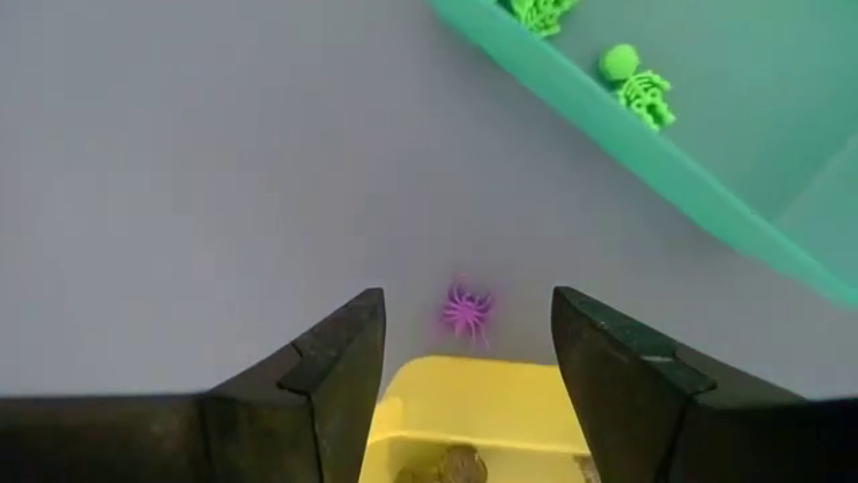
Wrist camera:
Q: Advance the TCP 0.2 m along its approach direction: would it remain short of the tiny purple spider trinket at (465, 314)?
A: no
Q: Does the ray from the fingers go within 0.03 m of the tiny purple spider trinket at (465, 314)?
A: no
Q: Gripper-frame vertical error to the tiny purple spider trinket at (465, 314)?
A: down: 0.042 m
